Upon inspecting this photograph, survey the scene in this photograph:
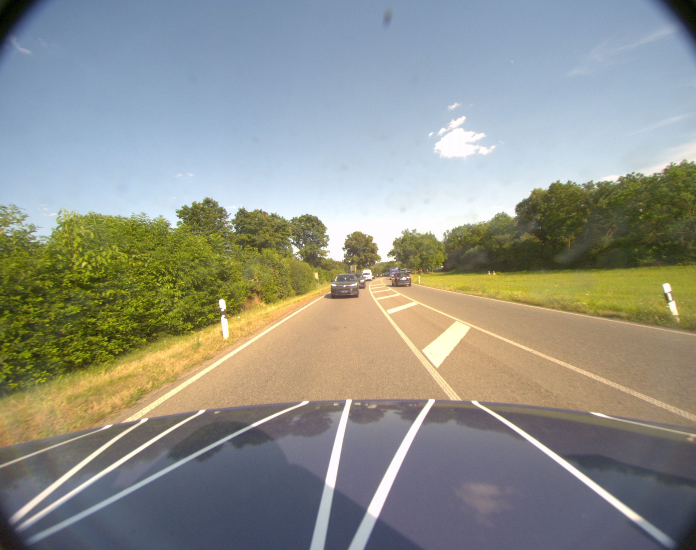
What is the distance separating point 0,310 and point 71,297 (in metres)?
0.80

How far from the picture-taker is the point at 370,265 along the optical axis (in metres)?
79.7

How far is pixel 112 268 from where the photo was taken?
576cm

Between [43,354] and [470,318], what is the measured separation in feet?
33.4

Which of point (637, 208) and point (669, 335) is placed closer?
point (669, 335)

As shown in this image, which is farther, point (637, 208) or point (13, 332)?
point (637, 208)

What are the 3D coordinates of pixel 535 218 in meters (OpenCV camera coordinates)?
(42.31, -13.39, 55.67)

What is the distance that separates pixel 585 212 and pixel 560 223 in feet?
12.4

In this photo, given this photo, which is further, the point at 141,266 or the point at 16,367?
the point at 141,266

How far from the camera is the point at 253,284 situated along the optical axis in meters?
13.3

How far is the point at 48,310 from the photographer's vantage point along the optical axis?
4.21 m

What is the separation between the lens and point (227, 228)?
4607 centimetres

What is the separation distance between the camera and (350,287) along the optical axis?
15.6m

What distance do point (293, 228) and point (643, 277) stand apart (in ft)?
179

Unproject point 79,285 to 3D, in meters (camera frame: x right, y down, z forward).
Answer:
(-5.21, 0.14, 4.72)

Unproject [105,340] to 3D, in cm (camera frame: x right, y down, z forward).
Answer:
(-499, 128, 500)

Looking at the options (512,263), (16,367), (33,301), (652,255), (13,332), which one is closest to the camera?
(16,367)

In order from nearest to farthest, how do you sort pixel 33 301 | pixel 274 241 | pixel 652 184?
1. pixel 33 301
2. pixel 652 184
3. pixel 274 241

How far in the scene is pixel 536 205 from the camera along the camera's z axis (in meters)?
58.2

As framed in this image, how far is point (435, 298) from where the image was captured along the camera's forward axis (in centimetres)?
1451

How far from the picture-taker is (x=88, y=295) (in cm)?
491

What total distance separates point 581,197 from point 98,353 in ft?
207

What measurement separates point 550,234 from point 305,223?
172 feet
